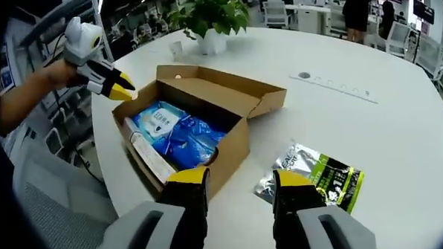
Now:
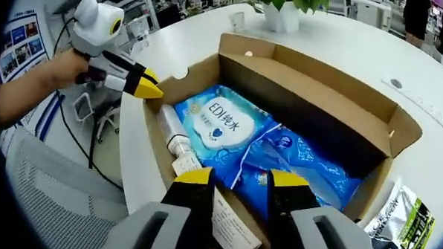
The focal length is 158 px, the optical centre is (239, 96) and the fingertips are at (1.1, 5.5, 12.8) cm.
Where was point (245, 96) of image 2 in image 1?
[174, 105]
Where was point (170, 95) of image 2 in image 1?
[128, 111]
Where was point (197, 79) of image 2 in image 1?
[144, 99]
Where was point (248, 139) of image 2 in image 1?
[173, 126]
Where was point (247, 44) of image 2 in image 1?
[176, 70]
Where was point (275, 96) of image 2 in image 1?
[191, 102]
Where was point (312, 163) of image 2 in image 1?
[207, 133]
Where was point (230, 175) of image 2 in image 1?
[164, 147]
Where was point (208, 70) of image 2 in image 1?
[150, 92]
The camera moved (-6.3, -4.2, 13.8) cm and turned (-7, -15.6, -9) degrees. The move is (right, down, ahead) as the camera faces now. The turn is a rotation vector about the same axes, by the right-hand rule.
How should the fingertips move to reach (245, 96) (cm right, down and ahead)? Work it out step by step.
Match in image 1: (174, 105)
Lens distortion: too large to triangulate
Depth by eye ≈ 25.1 cm
Right of the camera = (x − centre x) × depth ÷ focal length = (245 − 239) × 25.1 ÷ 158 = 1.0 cm
Down from the camera = (y − centre y) × depth ÷ focal length = (96 − 96) × 25.1 ÷ 158 = 0.0 cm
Offset = (right, down, depth) − fingertips = (1.0, 0.0, 25.1) − (1.1, 5.5, 12.8) = (-0.1, -5.5, 12.3) cm
Is that point where the fingertips would close? no
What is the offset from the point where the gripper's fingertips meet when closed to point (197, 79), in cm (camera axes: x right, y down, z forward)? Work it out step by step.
Match in image 1: (144, 99)
Lens distortion: too large to triangulate
Depth by eye ≈ 27.1 cm
Right of the camera ≈ -7.5 cm
Down from the camera ≈ -2.9 cm
Offset = (right, down, depth) − fingertips = (-7.5, -2.9, 27.1) − (1.1, 5.5, 12.8) = (-8.6, -8.4, 14.3) cm
Is that point where the fingertips would close? no
